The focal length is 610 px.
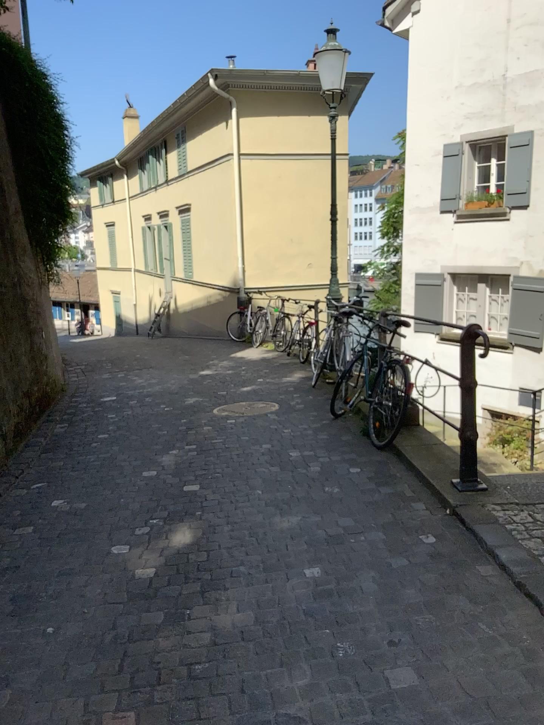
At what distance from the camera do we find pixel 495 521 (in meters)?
3.12

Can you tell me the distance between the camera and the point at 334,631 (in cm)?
233

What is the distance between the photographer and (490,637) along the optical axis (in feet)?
7.28

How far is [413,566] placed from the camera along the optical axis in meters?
2.77

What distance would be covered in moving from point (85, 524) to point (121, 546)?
45cm

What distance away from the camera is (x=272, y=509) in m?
3.56

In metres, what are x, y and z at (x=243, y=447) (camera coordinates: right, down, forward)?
(-0.24, 0.71, 4.94)

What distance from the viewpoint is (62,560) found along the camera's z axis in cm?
309

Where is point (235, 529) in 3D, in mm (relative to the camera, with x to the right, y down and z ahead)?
(-206, 921, 3320)

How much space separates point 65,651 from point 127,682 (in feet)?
1.17

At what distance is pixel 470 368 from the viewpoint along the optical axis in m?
3.40

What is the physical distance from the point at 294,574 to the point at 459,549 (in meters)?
0.79

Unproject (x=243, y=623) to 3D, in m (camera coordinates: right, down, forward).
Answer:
(-0.12, 1.05, 2.43)

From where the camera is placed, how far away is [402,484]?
12.6ft

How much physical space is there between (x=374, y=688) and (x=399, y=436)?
291cm

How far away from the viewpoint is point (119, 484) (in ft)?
13.8
